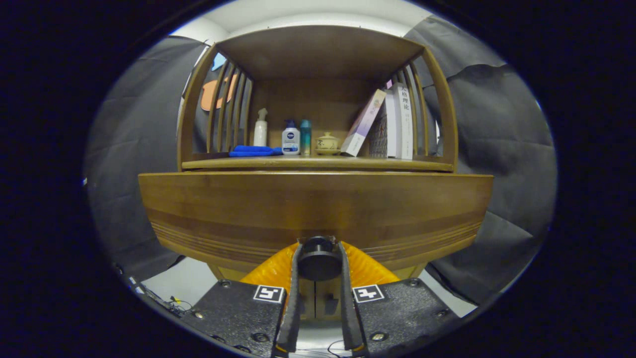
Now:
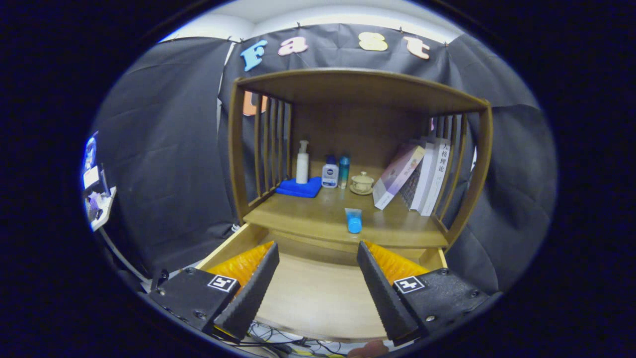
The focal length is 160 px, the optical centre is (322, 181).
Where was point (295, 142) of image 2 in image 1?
[253, 116]
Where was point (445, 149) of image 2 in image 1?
[404, 90]
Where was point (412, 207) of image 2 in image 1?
[389, 153]
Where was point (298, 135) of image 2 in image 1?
[257, 109]
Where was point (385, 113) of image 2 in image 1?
[342, 81]
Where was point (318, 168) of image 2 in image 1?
[278, 136]
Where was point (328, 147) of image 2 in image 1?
[288, 116]
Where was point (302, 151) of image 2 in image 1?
[260, 119]
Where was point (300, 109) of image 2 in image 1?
[261, 84]
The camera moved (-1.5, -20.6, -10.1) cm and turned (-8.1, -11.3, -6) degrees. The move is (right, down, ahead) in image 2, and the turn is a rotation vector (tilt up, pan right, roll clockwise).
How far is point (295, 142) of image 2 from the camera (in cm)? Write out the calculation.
Same point in image 1: (253, 116)
Lens distortion: too large to triangulate
Estimated depth: about 60.4 cm
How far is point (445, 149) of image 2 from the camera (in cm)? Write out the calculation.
Same point in image 1: (404, 90)
Lens distortion: too large to triangulate
Estimated depth: about 34.4 cm
